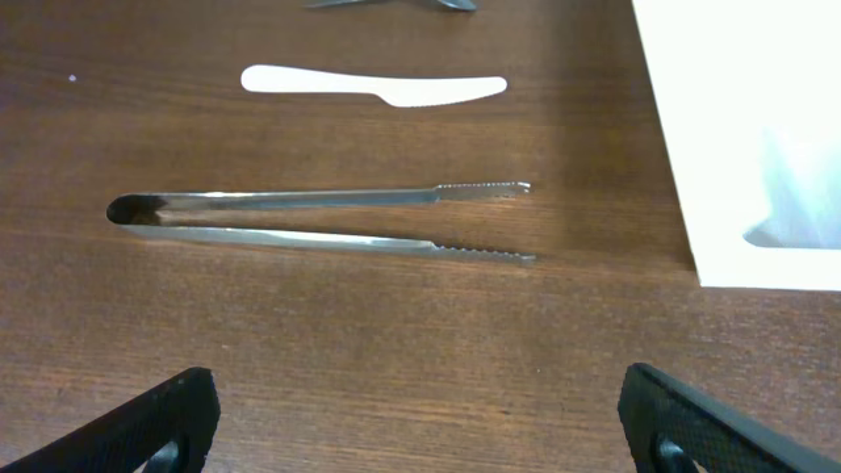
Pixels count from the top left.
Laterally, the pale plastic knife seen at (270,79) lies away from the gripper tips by 10.3 centimeters to the left.
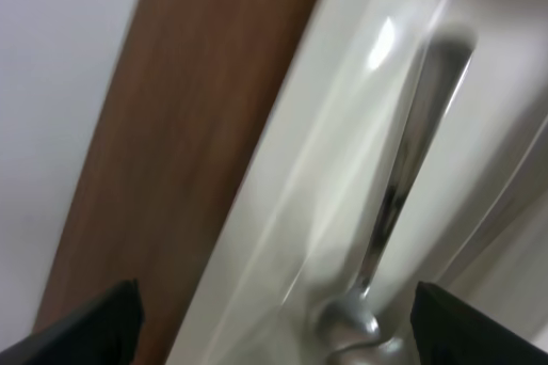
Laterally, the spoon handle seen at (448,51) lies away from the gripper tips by 7.3 centimeters to the right.
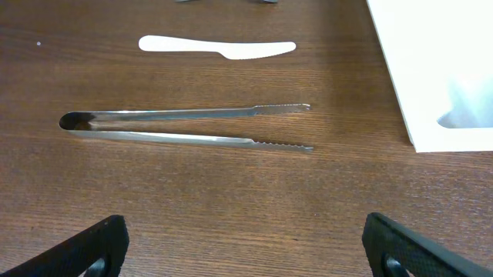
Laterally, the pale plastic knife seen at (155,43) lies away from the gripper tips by 10.6 centimeters to the left.
